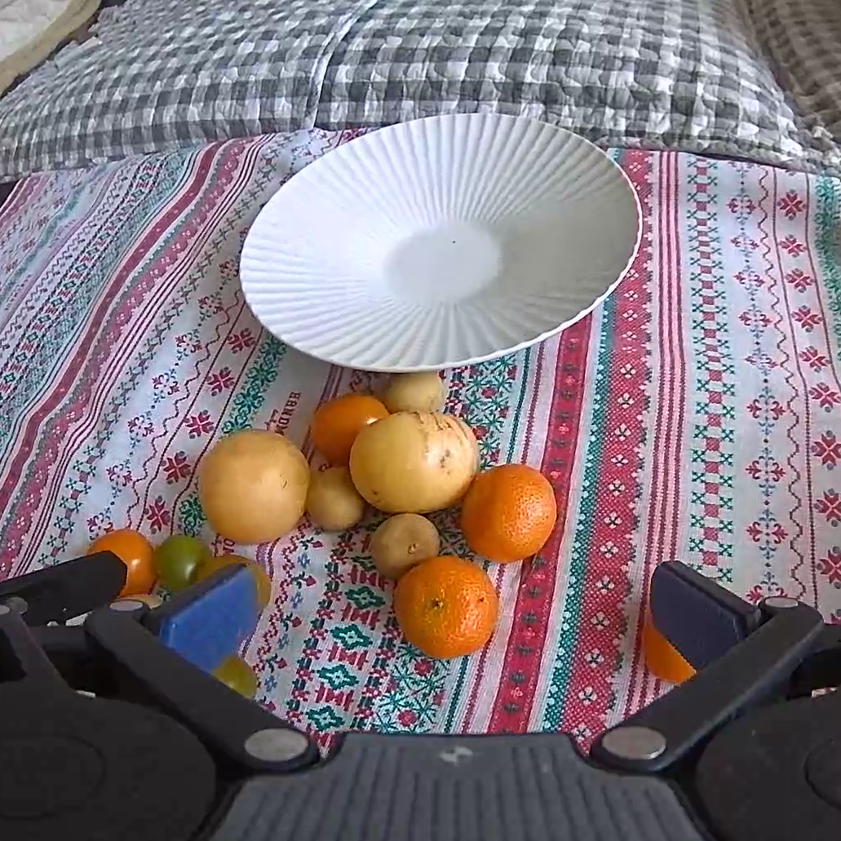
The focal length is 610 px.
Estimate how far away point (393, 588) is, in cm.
23.8
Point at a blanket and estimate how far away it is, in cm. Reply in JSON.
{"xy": [710, 422], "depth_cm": 25.4}
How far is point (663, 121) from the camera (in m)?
0.346
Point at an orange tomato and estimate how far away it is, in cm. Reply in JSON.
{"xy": [134, 547], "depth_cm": 24.2}
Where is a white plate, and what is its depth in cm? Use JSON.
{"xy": [442, 241], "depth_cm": 34.3}
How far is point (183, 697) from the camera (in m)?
0.063
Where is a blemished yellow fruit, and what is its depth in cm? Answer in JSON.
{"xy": [252, 474], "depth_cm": 23.8}
